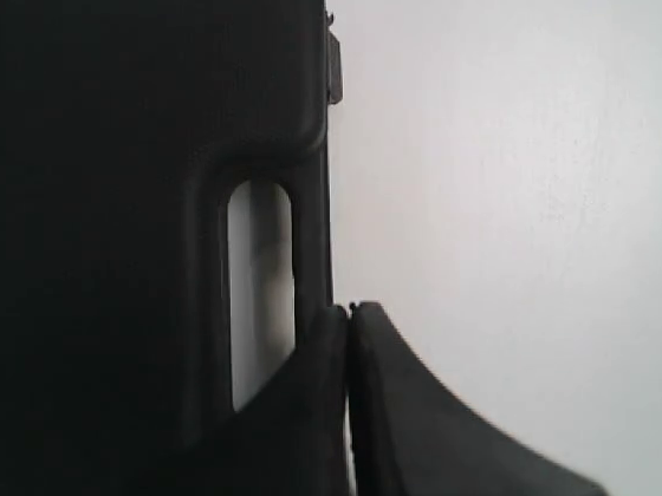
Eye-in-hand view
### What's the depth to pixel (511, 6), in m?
In this image, the depth of pixel (511, 6) is roughly 0.242 metres.

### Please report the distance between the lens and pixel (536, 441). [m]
In camera coordinates, pixel (536, 441) has a depth of 0.249 metres.

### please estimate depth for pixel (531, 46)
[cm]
The estimated depth of pixel (531, 46) from the camera is 24.3 centimetres.

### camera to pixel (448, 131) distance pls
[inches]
The depth of pixel (448, 131) is 9.5 inches.

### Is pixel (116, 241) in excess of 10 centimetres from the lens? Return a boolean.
true

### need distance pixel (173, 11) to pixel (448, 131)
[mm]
Taking depth into account, pixel (173, 11) and pixel (448, 131) are 119 millimetres apart.

